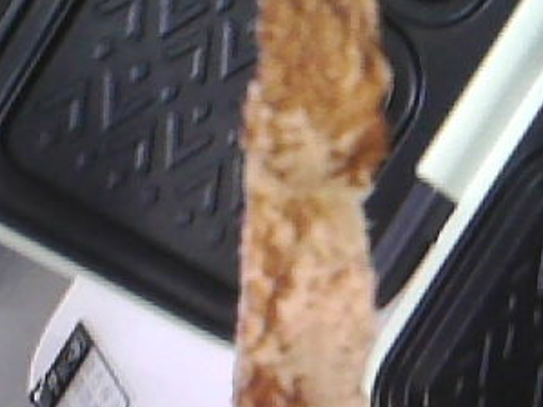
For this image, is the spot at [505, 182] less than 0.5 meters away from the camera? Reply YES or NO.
YES.
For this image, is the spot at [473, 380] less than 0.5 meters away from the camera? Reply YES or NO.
YES.
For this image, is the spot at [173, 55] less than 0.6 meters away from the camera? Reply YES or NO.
YES.
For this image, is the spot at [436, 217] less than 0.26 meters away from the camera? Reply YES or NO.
NO.
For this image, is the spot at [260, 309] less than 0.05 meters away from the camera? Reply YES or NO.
NO.
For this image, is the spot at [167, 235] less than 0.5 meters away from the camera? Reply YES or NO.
YES.
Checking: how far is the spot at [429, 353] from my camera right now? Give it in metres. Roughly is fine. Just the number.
0.31
